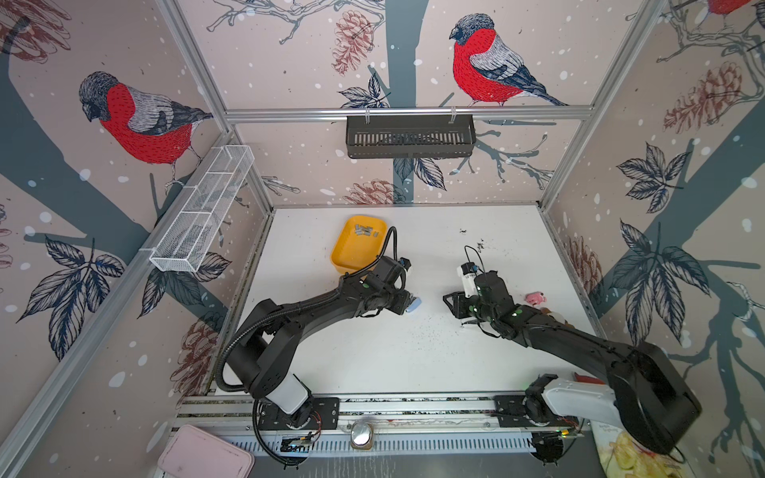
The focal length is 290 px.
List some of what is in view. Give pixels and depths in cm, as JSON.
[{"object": "aluminium base rail", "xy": [485, 423], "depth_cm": 73.5}, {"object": "silver round knob", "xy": [360, 430], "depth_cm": 63.3}, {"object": "white wire mesh shelf", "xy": [201, 205], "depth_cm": 80.1}, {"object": "staple strips in tray", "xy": [359, 230], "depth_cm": 114.7}]
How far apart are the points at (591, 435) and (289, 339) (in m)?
0.78
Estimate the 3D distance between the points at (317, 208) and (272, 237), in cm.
22.8
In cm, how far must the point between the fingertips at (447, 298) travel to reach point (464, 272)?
12.5
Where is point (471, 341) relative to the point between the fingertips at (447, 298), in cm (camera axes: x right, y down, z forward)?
7.2, 12.9, -0.4
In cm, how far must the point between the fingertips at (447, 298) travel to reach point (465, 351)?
16.3
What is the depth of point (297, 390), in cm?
61.1
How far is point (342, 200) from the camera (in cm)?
126.0
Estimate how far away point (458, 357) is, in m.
0.84
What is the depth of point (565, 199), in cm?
116.7
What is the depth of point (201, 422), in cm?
74.7
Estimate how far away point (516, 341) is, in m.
0.64
